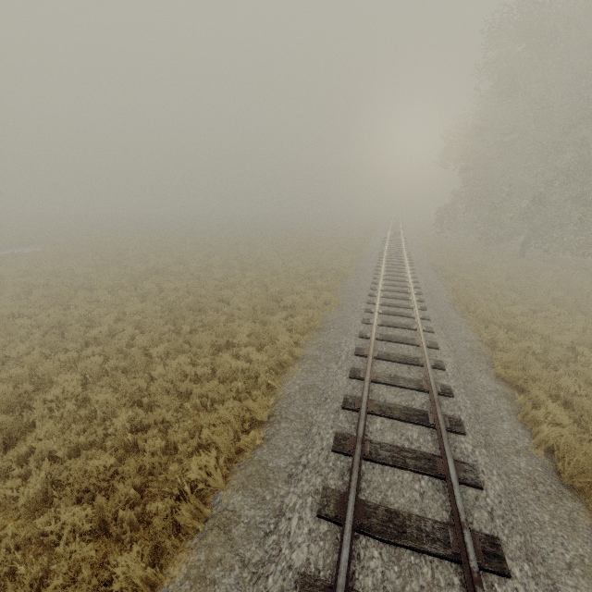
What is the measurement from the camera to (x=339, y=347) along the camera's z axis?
31.3 ft

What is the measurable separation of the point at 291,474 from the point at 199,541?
167 centimetres

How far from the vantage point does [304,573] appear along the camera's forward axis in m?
3.67

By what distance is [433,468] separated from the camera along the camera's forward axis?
5.14 m

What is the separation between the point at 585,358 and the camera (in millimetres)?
9414

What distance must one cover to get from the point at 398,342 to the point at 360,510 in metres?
5.93

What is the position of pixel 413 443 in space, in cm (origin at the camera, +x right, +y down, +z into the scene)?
(228, 285, 572)

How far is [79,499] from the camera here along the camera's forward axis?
515 centimetres

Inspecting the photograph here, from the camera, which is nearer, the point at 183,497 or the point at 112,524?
the point at 112,524

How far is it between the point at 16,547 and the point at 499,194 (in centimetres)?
2784

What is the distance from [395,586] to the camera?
361cm

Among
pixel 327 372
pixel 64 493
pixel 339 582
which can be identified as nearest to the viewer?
pixel 339 582

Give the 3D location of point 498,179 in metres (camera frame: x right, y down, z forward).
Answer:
(16.30, -9.36, 23.88)

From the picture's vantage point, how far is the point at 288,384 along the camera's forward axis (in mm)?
7891

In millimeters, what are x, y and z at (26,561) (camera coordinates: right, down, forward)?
(-3642, 3592, 3998)

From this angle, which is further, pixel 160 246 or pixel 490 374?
pixel 160 246

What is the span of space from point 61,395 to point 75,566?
14.4ft

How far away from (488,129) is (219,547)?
27.0 metres

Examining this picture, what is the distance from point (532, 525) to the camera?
4.47 m

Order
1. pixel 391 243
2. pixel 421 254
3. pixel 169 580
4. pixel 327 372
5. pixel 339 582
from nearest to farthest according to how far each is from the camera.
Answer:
pixel 339 582 < pixel 169 580 < pixel 327 372 < pixel 421 254 < pixel 391 243

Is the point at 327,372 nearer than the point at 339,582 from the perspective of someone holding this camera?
No
